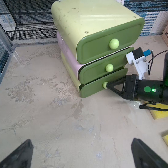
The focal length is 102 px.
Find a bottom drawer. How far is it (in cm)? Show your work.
Location: (92, 90)
Edge pixels: (79, 92), (125, 74)
Size in the image = sqrt((125 - 79)^2 + (92 - 74)^2) = 49 px
Real size ≈ 18.7 cm
Depth = focal length * real size / size in the image = 102 * 18.7 / 49 = 38.9 cm
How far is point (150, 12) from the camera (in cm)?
53.1
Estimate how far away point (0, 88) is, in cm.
42.9
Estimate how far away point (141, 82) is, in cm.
27.9
